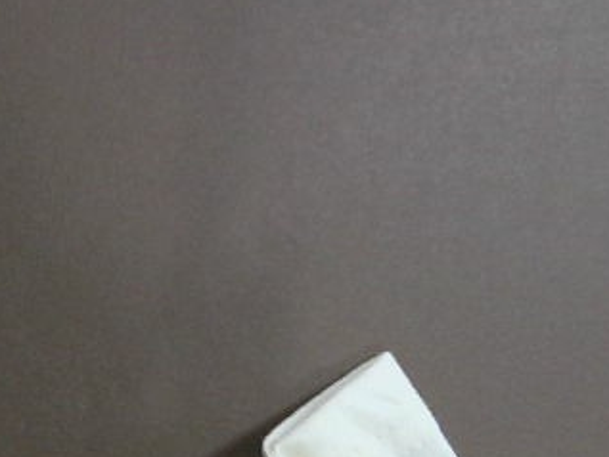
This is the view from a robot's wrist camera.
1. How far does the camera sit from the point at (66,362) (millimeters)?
174
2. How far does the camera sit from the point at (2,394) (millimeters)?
170
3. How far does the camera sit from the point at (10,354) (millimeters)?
171
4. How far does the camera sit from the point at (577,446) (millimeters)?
220
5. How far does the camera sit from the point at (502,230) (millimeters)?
215
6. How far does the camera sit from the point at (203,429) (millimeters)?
183
